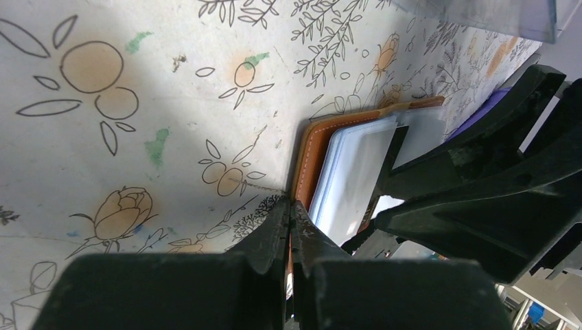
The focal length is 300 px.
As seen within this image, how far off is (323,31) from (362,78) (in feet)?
0.14

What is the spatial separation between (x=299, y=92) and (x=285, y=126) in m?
0.01

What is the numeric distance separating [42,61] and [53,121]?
13 millimetres

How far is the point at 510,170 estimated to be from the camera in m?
0.14

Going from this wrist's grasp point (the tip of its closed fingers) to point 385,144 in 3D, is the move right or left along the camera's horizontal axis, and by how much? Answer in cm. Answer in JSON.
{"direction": "right", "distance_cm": 6.1}

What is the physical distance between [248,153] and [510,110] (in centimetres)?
15.9

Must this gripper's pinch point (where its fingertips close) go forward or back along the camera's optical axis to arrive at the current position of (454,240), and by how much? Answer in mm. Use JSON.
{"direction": "forward", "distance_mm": 21}

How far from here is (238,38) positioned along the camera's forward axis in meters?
0.09

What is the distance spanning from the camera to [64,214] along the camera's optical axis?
0.08 metres

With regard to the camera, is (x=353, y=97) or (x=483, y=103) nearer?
(x=353, y=97)

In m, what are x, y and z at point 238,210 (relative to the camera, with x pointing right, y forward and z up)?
(-0.023, 0.129, -0.018)

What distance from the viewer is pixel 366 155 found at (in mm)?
173

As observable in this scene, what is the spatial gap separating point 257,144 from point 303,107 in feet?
0.09

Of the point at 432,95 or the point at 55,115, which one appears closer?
the point at 55,115

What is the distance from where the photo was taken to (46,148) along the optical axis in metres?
0.07

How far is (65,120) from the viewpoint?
6.8 centimetres

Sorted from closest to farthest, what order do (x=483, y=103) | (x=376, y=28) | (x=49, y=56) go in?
1. (x=49, y=56)
2. (x=376, y=28)
3. (x=483, y=103)

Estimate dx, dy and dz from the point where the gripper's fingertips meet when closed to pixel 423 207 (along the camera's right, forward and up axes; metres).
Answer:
(0.076, 0.017, -0.003)

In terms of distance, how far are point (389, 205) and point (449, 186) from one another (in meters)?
0.07

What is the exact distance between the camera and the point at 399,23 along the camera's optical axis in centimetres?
14.7

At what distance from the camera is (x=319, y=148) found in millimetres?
142

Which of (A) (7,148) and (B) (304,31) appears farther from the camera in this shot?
(B) (304,31)

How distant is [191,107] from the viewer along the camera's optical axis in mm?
89

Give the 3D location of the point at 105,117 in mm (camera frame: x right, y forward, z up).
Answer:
(-47, 74, 13)

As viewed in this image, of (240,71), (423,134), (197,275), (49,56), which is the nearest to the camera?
(197,275)

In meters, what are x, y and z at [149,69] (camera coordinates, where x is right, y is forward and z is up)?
(-0.037, 0.076, 0.025)

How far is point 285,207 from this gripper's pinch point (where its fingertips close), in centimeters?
2.1
